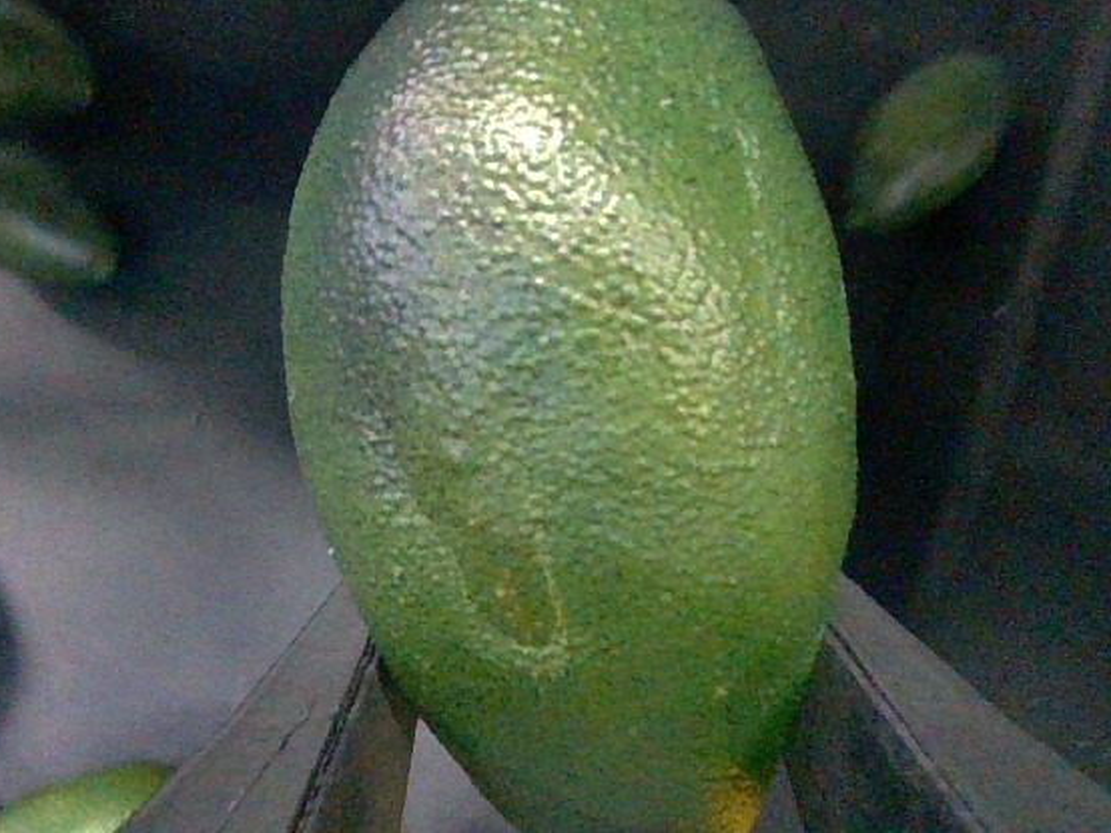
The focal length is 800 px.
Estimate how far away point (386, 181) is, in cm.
6.4
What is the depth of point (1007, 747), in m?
0.063
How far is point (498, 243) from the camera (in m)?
0.061
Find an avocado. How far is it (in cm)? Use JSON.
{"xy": [574, 374], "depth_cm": 6.0}
